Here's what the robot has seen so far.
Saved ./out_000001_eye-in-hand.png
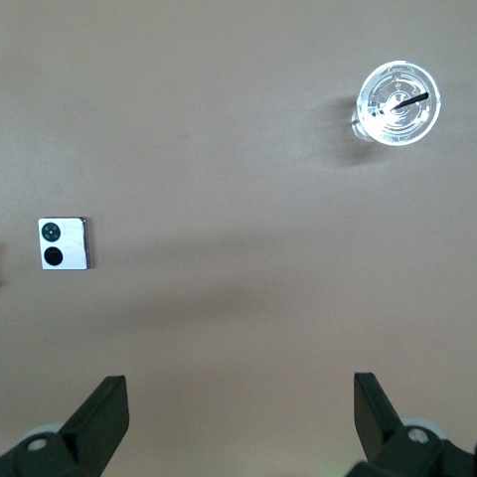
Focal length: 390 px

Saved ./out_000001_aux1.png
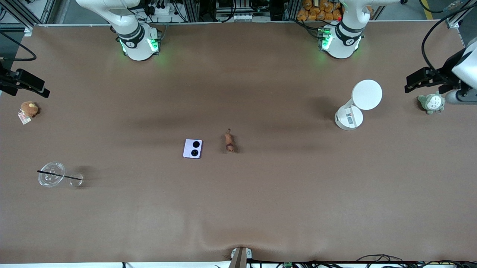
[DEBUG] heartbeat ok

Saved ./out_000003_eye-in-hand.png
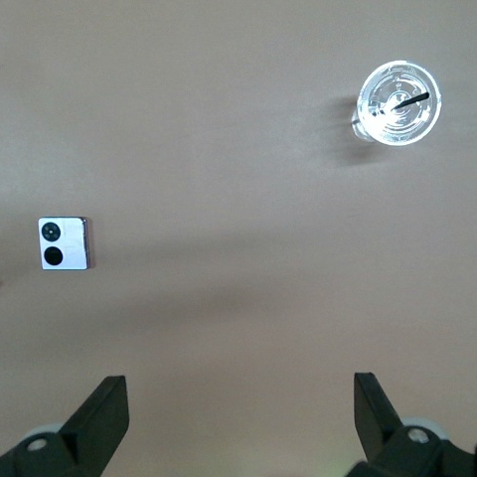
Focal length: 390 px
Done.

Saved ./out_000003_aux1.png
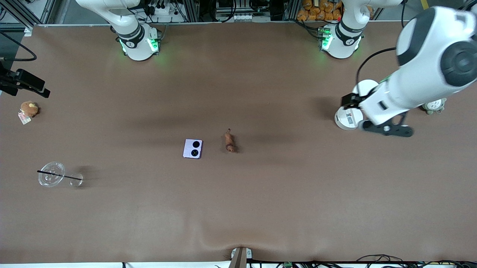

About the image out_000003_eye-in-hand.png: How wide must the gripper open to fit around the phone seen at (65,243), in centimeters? 8.3 cm
